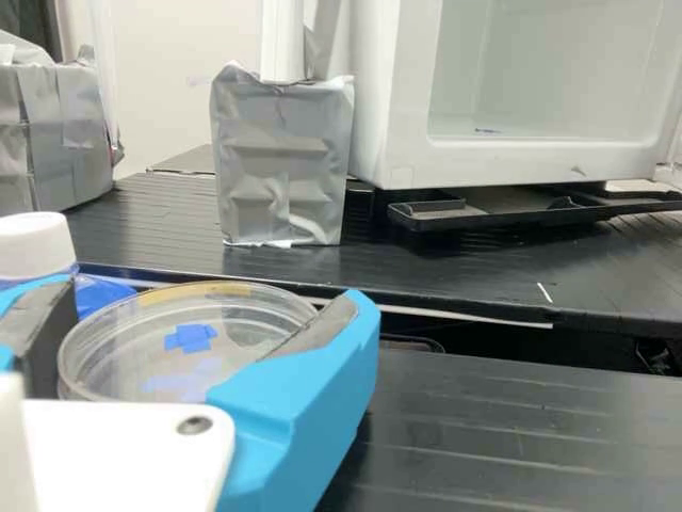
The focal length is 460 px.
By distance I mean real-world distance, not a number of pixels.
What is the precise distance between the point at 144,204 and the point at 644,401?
1.330 ft

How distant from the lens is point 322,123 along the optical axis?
0.316 metres

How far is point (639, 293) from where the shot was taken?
0.946ft

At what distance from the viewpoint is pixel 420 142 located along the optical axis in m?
0.343

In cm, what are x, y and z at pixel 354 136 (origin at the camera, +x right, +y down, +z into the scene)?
(0.7, -9.5, 36.8)

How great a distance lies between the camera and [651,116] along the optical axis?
18.05 inches

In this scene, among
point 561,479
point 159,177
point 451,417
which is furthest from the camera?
point 159,177

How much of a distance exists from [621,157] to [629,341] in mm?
250

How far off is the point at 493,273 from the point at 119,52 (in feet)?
3.595

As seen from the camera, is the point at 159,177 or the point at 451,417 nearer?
the point at 451,417

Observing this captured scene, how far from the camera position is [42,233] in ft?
0.778

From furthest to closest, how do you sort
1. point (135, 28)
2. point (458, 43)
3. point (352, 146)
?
point (135, 28) → point (458, 43) → point (352, 146)

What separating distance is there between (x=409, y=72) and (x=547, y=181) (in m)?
0.173

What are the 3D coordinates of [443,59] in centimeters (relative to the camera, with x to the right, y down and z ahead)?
(13.5, -27.1, 64.4)

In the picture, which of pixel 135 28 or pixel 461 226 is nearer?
pixel 461 226

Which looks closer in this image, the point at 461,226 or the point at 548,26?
the point at 461,226

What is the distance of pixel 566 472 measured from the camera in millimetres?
145

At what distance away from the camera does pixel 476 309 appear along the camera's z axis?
0.268 metres

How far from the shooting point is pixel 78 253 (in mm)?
314

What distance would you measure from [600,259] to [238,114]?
0.909 ft

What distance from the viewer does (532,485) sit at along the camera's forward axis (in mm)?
140

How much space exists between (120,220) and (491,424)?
333 mm

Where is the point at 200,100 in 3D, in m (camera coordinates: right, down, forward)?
(-0.344, -0.369, 1.113)
